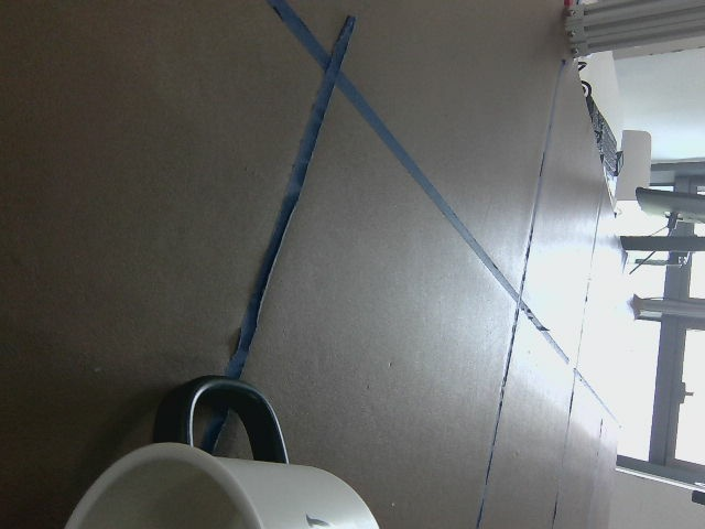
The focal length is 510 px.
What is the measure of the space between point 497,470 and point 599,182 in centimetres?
63.1

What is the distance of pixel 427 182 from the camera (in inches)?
15.43

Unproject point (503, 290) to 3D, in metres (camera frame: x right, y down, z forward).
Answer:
(0.163, 0.026, 0.552)

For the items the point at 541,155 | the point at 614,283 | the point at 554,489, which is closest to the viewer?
the point at 541,155

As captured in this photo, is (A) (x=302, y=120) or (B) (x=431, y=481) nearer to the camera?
(A) (x=302, y=120)

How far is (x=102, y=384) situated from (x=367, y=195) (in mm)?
192

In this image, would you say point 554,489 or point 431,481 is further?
point 554,489

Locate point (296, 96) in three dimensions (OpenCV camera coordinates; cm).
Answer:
(-2.9, -8.8, 26.5)

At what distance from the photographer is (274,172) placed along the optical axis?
0.839 feet

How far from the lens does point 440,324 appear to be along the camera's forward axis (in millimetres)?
427

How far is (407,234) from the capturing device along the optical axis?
1.218ft

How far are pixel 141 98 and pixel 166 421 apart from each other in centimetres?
12.4

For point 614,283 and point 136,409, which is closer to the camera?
point 136,409

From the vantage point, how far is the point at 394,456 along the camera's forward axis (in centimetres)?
37.7

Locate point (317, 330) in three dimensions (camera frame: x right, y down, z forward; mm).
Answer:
(-20, 36, 292)

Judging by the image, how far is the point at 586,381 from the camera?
98.4 centimetres

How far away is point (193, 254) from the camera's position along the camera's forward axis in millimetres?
218

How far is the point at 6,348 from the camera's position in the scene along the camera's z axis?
16.2cm

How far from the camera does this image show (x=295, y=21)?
261 millimetres

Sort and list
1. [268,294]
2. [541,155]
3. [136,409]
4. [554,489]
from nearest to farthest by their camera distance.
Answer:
[136,409] < [268,294] < [541,155] < [554,489]

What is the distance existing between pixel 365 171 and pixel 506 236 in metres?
0.28

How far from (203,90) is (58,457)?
5.97 inches

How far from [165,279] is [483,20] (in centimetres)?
38.9
